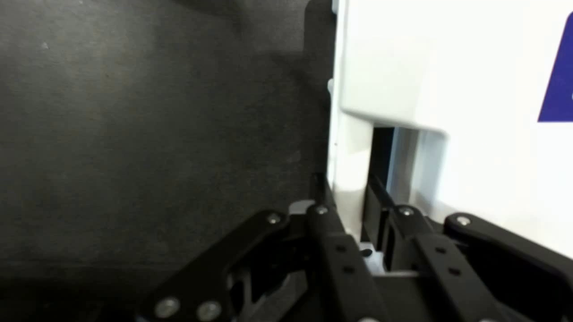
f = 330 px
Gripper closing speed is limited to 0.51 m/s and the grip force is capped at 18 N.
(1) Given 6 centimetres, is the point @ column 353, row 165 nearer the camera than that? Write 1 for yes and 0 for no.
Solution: 0
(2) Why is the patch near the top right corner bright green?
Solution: It's not green; it's dark blue.
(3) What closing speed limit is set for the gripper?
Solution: 0.51 m/s
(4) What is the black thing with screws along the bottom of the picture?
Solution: It is a black mechanical gripper with its fingers reaching up into view.
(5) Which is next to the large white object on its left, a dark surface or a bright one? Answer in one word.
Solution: Dark
